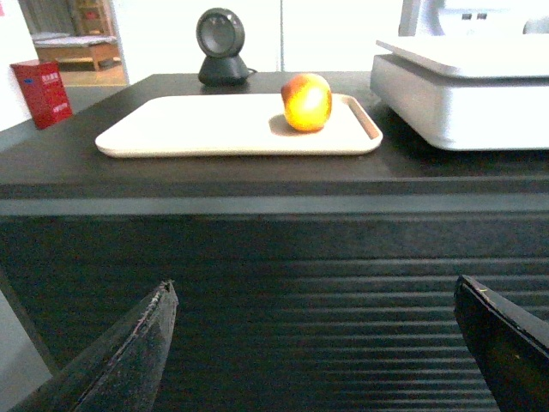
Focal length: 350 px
[request] Looking at this photo, what's the depth of the big white platform scale at pixel [463, 90]? Reply in plain English.
[reply] Looks like 29.3 cm.
[request] Does the TCP fall short of the smooth red-and-yellow oval mango at pixel [306, 102] after 21 cm along its heading? Reply YES or NO.
[reply] YES.
[request] Which way is the big white platform scale at pixel [463, 90] from the gripper, left or right? Reply in plain English.
[reply] The big white platform scale at pixel [463, 90]? right.
[request] Is the smooth red-and-yellow oval mango at pixel [306, 102] on the gripper's line, within 1.3 cm? Reply YES or NO.
[reply] NO.
